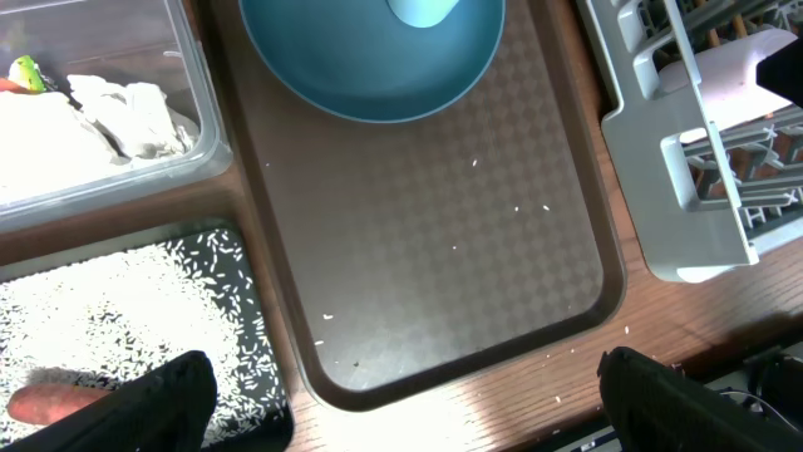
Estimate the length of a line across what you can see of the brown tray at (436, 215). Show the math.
True size ≈ 30.1 cm
Edges: (257, 213), (584, 120)
Size in pixels = √((584 − 257)² + (213 − 120)²) = 340 px
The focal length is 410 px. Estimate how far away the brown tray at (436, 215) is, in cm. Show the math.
Distance from the camera = focal length × true size ÷ size in pixels = 410 × 30.1 ÷ 340 = 36.3 cm
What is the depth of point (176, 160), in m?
0.238
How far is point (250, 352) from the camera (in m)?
0.328
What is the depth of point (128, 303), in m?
0.313
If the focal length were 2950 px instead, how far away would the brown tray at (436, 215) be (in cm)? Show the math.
Distance from the camera = focal length × true size ÷ size in pixels = 2950 × 30.1 ÷ 340 = 261.2 cm
